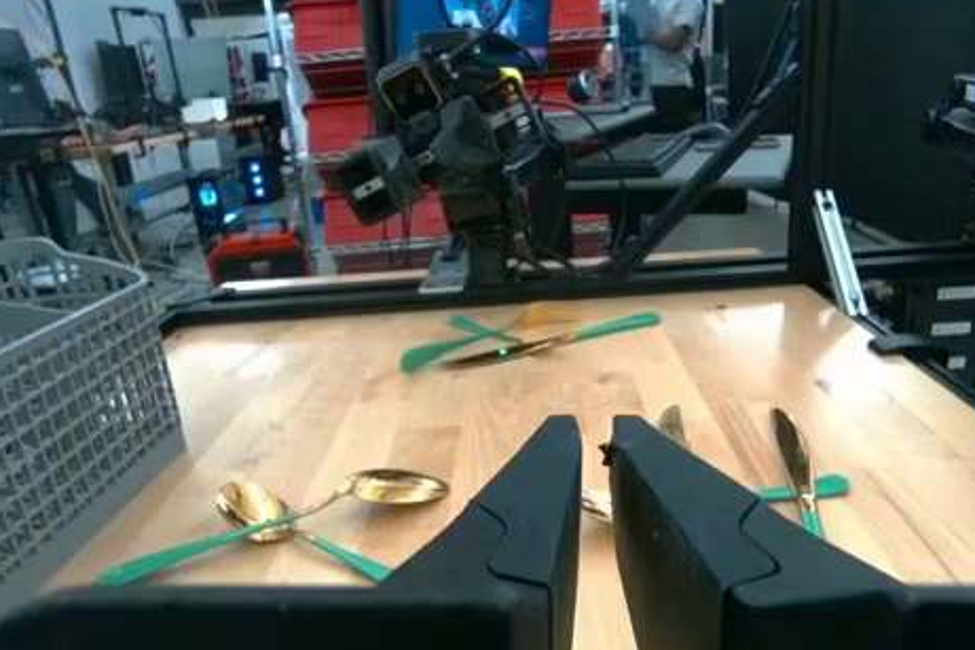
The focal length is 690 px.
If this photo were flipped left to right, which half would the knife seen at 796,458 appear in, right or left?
left
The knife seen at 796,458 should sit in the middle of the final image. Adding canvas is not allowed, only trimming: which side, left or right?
left
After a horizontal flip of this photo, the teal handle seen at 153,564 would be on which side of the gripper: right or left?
right
